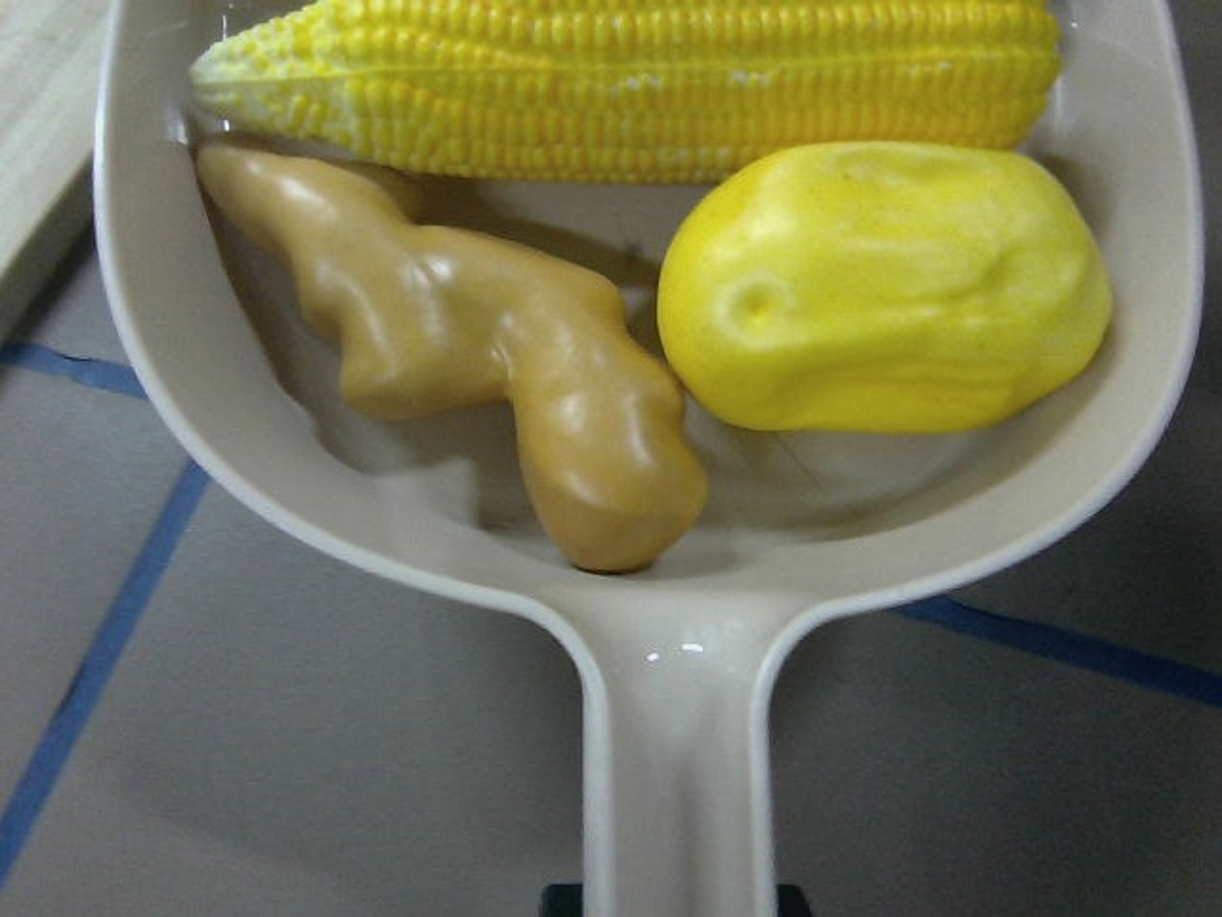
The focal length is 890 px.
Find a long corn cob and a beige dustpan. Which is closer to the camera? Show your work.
Long corn cob: at (632, 85), depth ≈ 18.1 cm
Beige dustpan: at (680, 688), depth ≈ 14.9 cm
Depths: 14.9 < 18.1
Closer to the camera: beige dustpan
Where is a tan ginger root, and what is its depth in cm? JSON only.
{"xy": [485, 363], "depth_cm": 18.5}
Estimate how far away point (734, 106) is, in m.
0.184
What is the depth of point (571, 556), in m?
0.183
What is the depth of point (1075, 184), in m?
0.209
